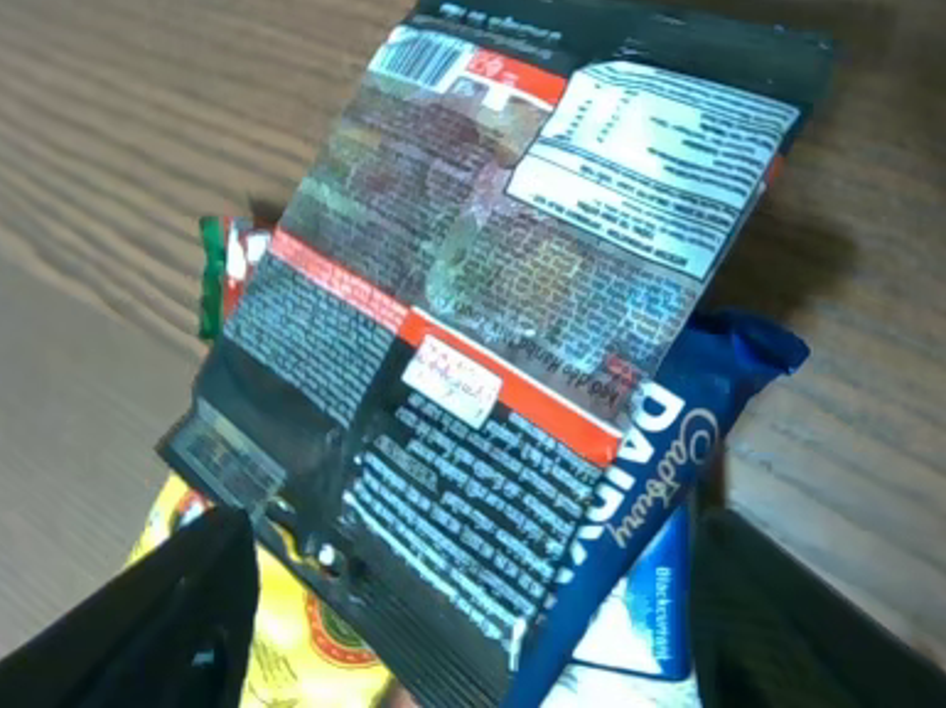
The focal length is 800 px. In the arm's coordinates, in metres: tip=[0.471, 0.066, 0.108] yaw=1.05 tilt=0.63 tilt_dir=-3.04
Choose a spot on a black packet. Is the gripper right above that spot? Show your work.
Black packet: pixel (509, 291)
Spot straight below the gripper: (594, 451)
Gap right in the picture ≈ -0.022 m
Gap up in the picture ≈ 0.031 m
Picture right, in the arm's axes = (cos(yaw), sin(yaw)) = (cos(1.05), sin(1.05)) = (0.498, 0.867)
Picture up, in the arm's axes = (-sin(yaw), cos(yaw)) = (-0.867, 0.498)
Move = gap right × picture right + gap up × picture up = -0.022 × (0.498, 0.867) + 0.031 × (-0.867, 0.498) = (-0.038, -0.004) m
Goal = tip + move = (0.471, 0.066) + (-0.038, -0.004) = (0.433, 0.062) m
Length of the move = √((-0.038)² + (-0.004)²) = 0.038 m
Lined up (within 0.02 m)? 0.038 ≥ 0.02, so no
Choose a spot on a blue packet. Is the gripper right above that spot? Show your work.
Blue packet: pixel (672, 524)
Spot straight below the gripper: (594, 451)
Gap right in the picture ≈ 0.011 m
Gap up in the picture ≈ -0.019 m
Picture right, in the arm's axes = (cos(yaw), sin(yaw)) = (cos(1.05), sin(1.05)) = (0.498, 0.867)
Picture up, in the arm's axes = (-sin(yaw), cos(yaw)) = (-0.867, 0.498)
Move = gap right × picture right + gap up × picture up = 0.011 × (0.498, 0.867) + (-0.019) × (-0.867, 0.498) = (0.022, 0.000) m
Goal = tip + move = (0.471, 0.066) + (0.022, 0.000) = (0.493, 0.066) m
Length of the move = √(0.022² + 0.000²) = 0.022 m
Lined up (within 0.02 m)? 0.022 ≥ 0.02, so no
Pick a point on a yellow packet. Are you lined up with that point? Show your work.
Yellow packet: pixel (276, 635)
Spot straight below the gripper: (594, 451)
Gap right in the picture ≈ -0.084 m
Gap up in the picture ≈ -0.055 m
Picture right, in the arm's axes = (cos(yaw), sin(yaw)) = (cos(1.05), sin(1.05)) = (0.498, 0.867)
Picture up, in the arm's axes = (-sin(yaw), cos(yaw)) = (-0.867, 0.498)
Move = gap right × picture right + gap up × picture up = -0.084 × (0.498, 0.867) + (-0.055) × (-0.867, 0.498) = (0.006, -0.100) m
Goal = tip + move = (0.471, 0.066) + (0.006, -0.100) = (0.477, -0.034) m
Length of the move = √(0.006² + (-0.100)²) = 0.100 m
Lined up (within 0.02 m)? 0.100 ≥ 0.02, so no
